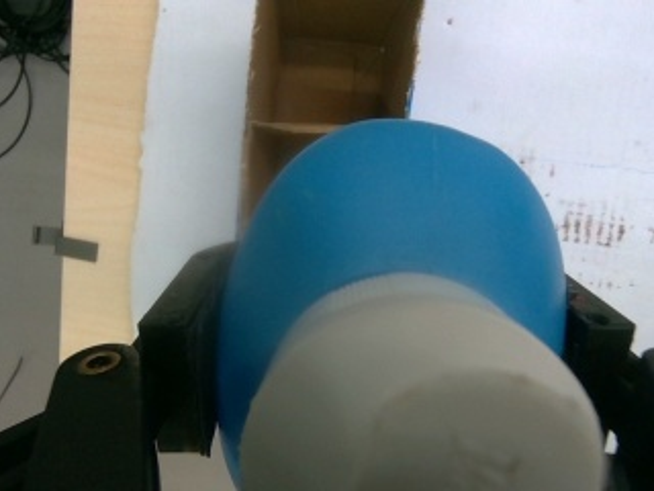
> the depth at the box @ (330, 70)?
16.5 inches or so.
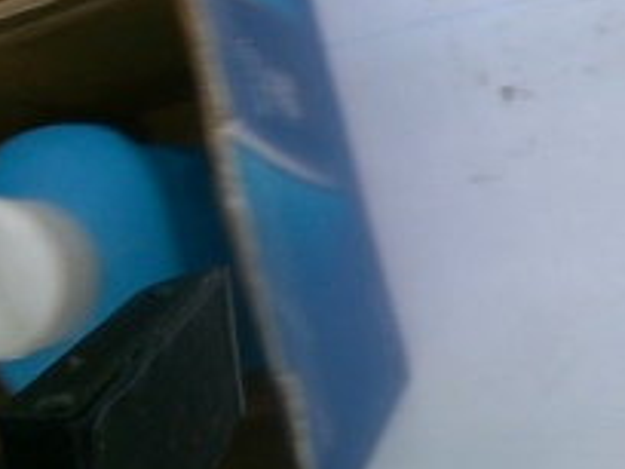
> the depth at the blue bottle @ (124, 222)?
6.6 inches or so.
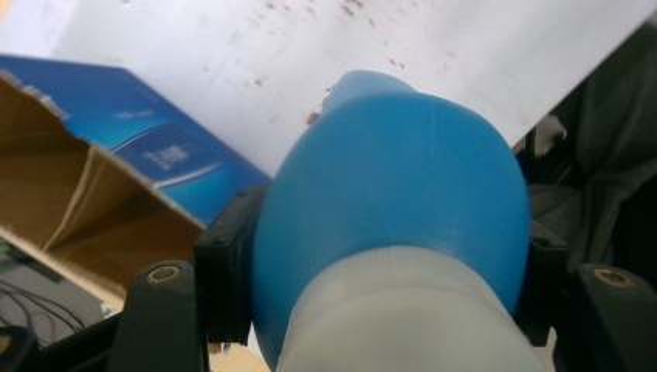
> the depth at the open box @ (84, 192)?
9.5 inches or so.
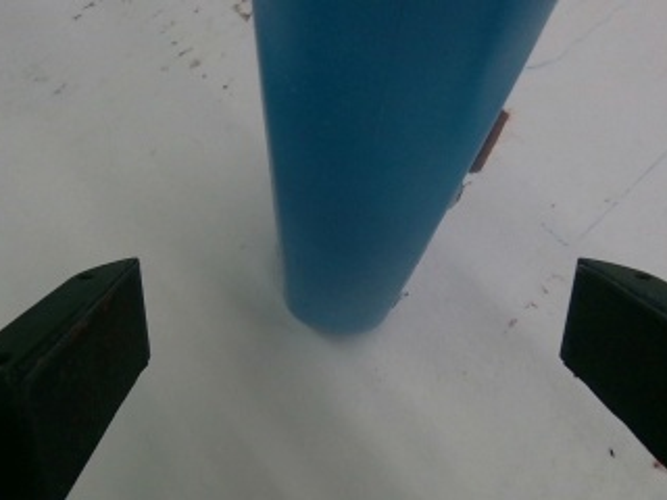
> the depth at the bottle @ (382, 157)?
3.5 inches or so.
